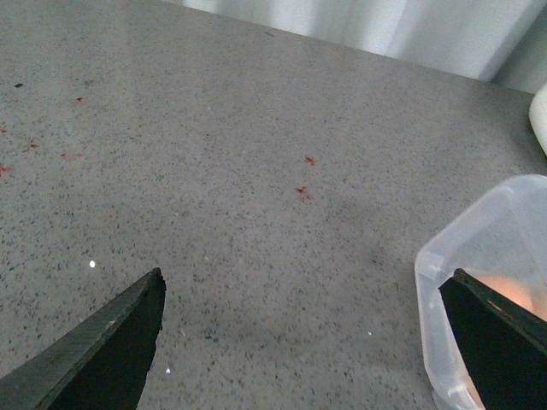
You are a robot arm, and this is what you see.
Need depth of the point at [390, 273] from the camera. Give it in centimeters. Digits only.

27.3

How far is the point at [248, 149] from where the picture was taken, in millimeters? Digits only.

345

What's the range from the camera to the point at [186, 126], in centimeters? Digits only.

35.2

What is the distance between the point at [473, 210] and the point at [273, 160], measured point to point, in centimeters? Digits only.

18.6

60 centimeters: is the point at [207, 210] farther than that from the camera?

No

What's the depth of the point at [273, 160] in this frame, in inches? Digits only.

13.4

